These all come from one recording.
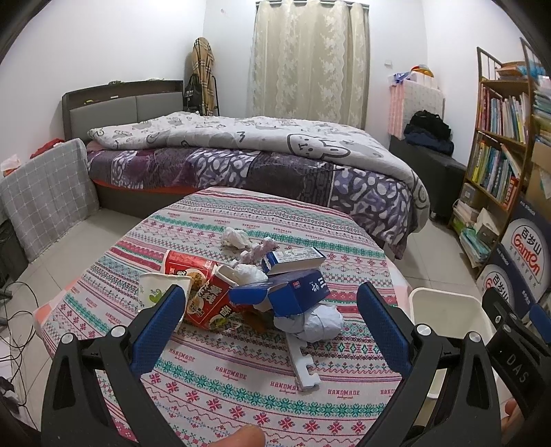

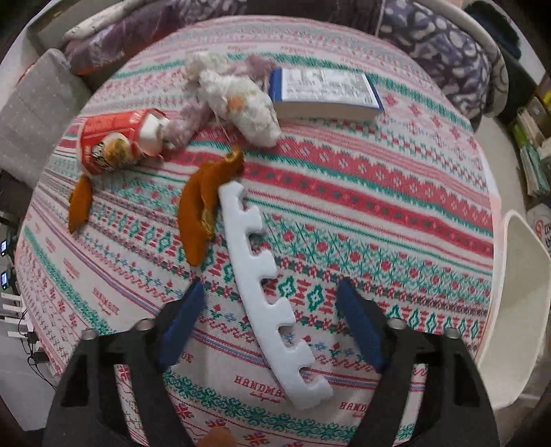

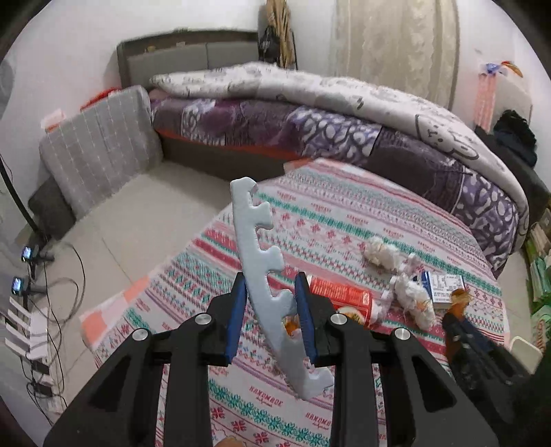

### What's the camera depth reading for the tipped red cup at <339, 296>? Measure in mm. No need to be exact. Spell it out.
two hundred twenty-four millimetres

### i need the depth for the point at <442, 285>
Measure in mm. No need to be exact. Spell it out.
two hundred thirty-eight millimetres

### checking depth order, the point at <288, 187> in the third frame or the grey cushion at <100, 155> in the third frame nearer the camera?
the point at <288, 187> in the third frame

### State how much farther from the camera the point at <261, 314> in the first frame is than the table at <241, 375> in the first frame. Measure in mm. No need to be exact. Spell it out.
sixty-three millimetres

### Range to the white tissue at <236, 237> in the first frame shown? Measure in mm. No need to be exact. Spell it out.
three hundred ninety-seven millimetres

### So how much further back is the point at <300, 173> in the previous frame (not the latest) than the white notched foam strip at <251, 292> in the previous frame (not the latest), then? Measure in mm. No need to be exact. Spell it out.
thirty-one millimetres

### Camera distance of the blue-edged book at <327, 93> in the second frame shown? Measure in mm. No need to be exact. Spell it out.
one hundred forty-two millimetres

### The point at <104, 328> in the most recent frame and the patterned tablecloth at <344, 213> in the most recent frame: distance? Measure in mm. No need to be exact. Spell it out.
four hundred fifty-two millimetres

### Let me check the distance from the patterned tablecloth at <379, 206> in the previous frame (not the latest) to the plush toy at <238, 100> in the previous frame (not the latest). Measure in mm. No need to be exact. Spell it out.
one hundred twenty-three millimetres

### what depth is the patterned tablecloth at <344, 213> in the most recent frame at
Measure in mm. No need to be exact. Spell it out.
three hundred sixty-nine millimetres

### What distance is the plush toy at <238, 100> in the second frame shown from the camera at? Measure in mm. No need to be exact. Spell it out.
one hundred thirty millimetres

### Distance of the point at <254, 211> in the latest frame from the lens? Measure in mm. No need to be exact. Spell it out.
one hundred twenty-five millimetres

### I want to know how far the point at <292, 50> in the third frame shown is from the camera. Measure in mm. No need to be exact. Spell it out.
one thousand eight hundred ninety-three millimetres

